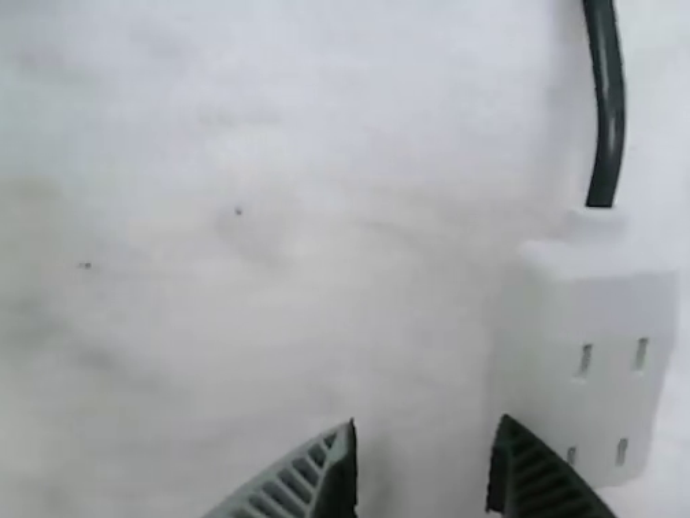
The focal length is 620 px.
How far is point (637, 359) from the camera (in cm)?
13.0
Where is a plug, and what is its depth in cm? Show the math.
Position in the image: (588, 304)
Endpoints: (495, 324), (668, 363)
Apparent span = sqrt((668 - 495)**2 + (363 - 324)**2) = 177 px
Physical span ~ 3.8 cm
Depth = focal length * physical span / apparent span = 620 * 3.8 / 177 = 13.3 cm
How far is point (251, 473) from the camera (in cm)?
15.0
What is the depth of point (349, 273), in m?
0.130
